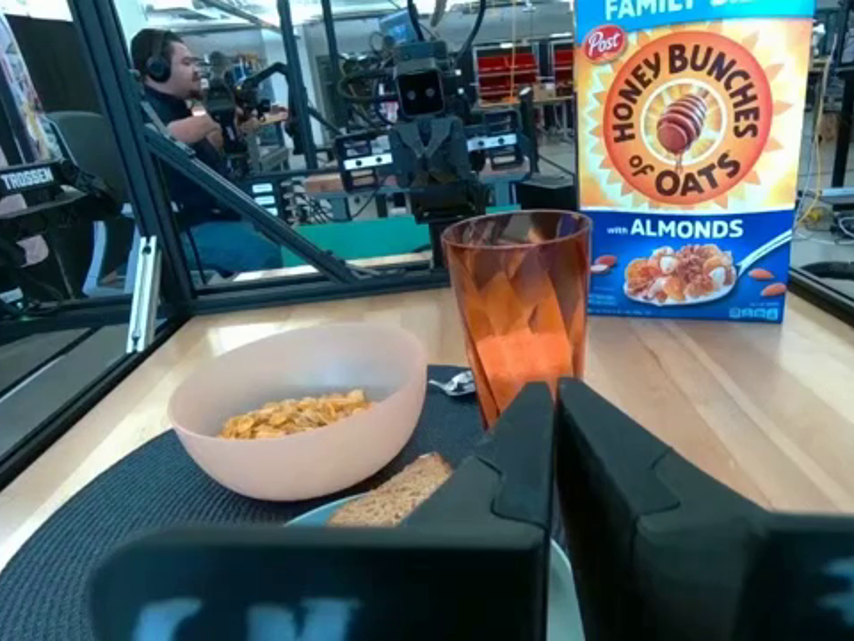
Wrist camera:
**Question:** State the up/down offset of the toast slice from the gripper's pointing line in the tool frame.
**Answer:** down 153 millimetres

**Question:** What direction, left or right, puts the gripper in line with the bowl located at (326, 358)?
**Answer:** left

**Question:** Looking at the image, is the toast slice situated on the gripper's left or right?
**Answer:** left

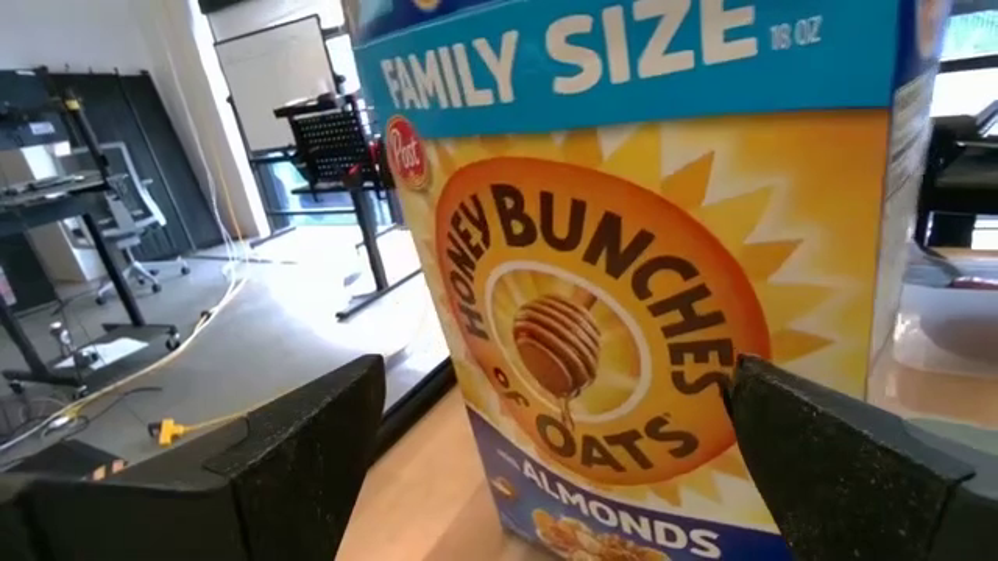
**Question:** State the up/down offset of the box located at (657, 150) from the gripper's pointing line in the tool frame.
**Answer:** up 43 millimetres

**Question:** What direction, left or right, puts the gripper in line with the box?
**Answer:** right

